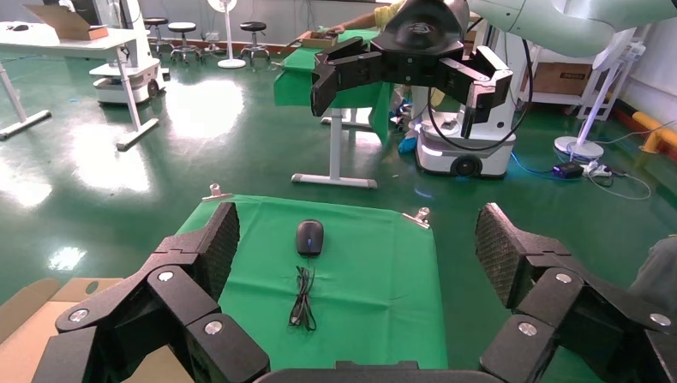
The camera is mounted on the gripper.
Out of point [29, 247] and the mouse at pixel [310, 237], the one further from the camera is point [29, 247].
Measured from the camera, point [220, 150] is 2.5 m away.
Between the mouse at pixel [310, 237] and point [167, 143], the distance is 2.1 m.
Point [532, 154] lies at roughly 2.8 m from the camera.
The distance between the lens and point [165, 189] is 2.1 m.
